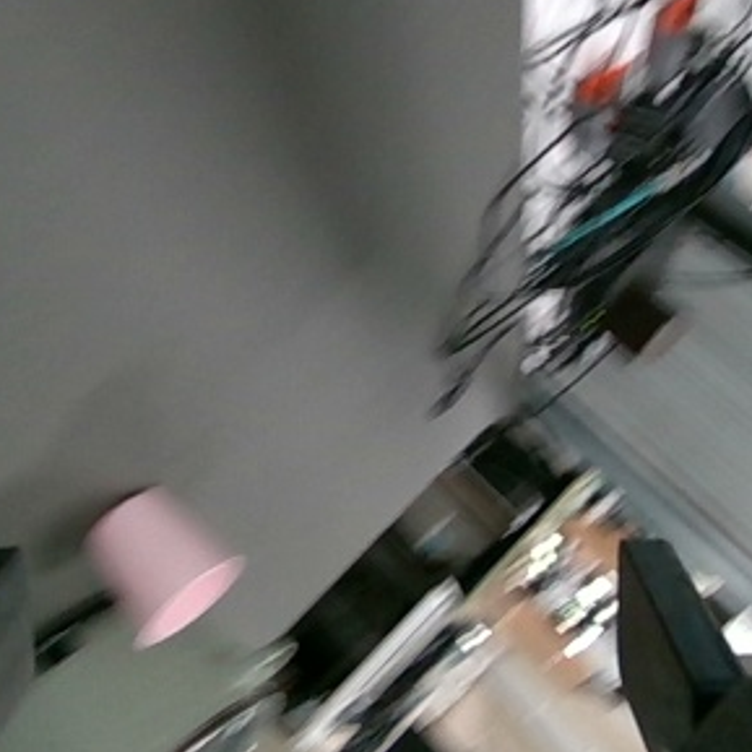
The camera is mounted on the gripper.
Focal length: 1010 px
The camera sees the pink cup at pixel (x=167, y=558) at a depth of seventy centimetres.
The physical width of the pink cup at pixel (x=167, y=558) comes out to ten centimetres.
